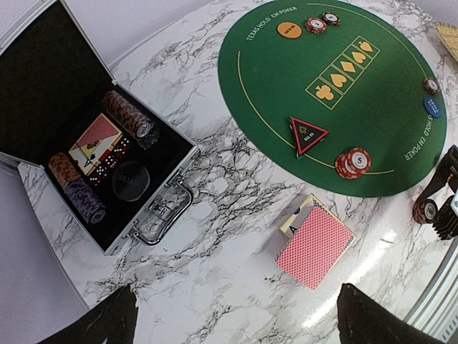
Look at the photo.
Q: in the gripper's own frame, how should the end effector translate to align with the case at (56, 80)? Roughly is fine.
25 centimeters to the left, then 10 centimeters up.
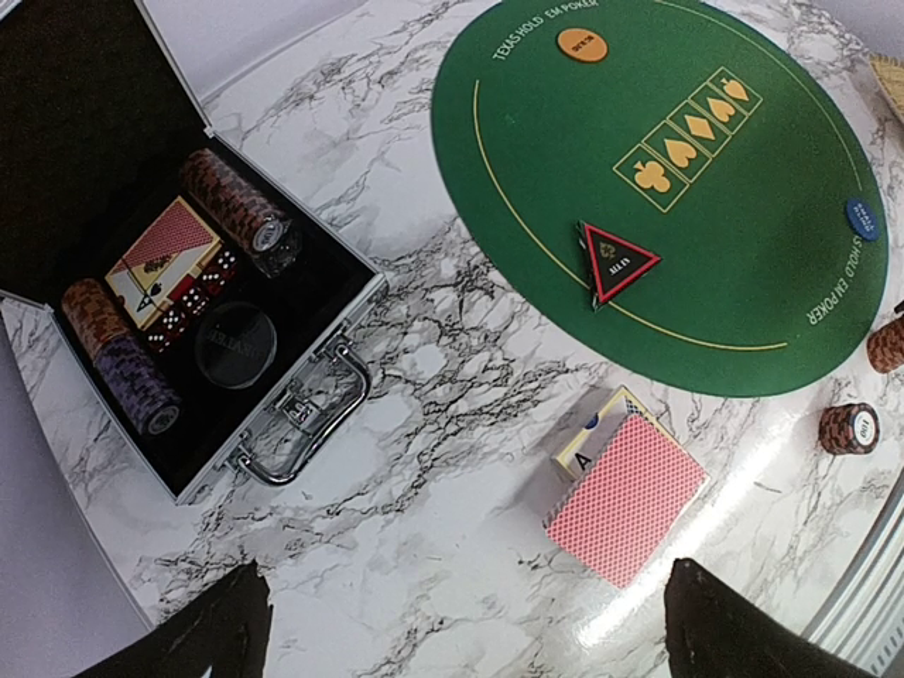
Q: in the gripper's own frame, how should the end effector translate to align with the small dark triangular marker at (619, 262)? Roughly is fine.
11 centimeters to the right, then 1 centimeter up.
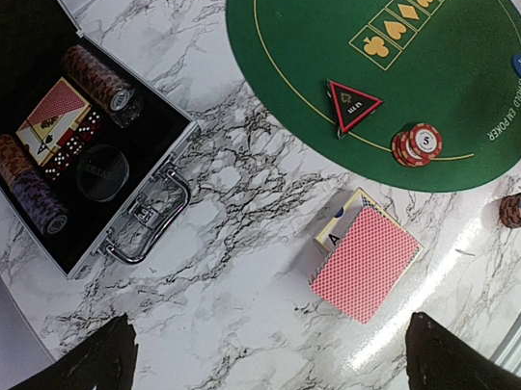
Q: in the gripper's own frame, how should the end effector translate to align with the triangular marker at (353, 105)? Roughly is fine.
9 centimeters to the right, then 1 centimeter up.
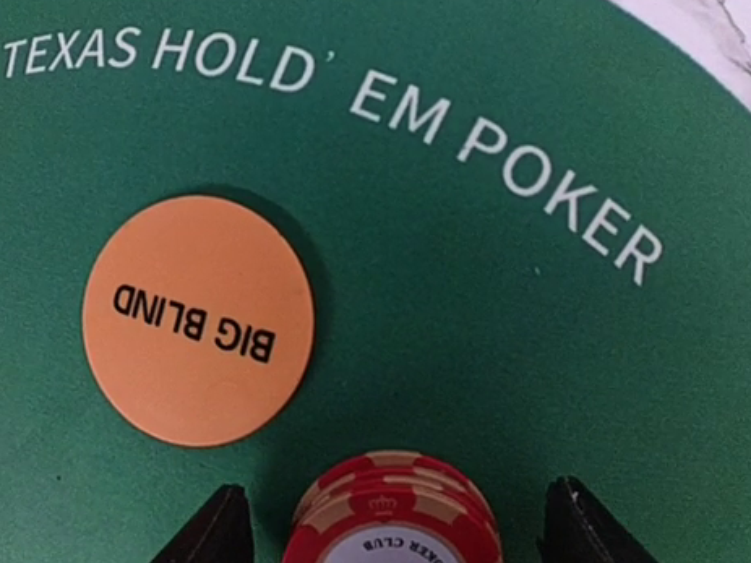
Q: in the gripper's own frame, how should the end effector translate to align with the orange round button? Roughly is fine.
4 centimeters to the left, then 3 centimeters up.
